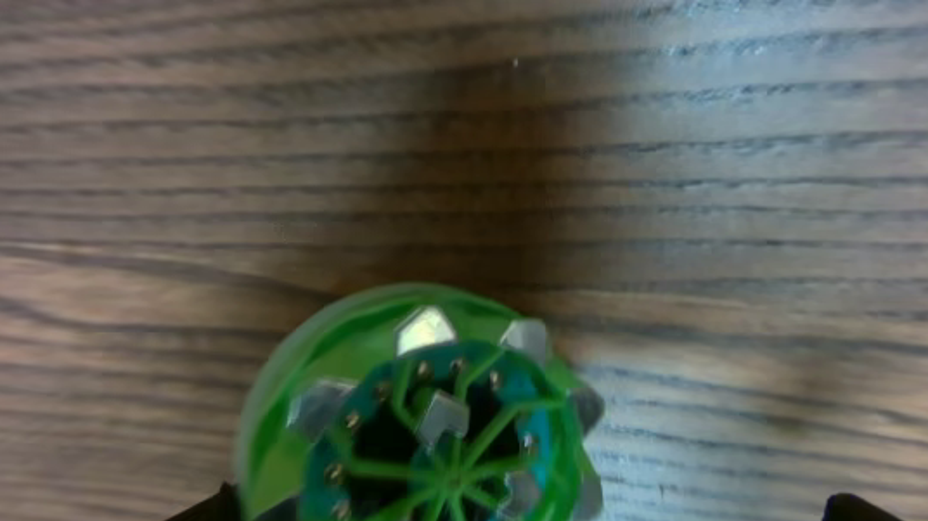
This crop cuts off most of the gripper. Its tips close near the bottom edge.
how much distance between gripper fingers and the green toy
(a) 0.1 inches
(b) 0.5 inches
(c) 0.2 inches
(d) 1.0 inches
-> d
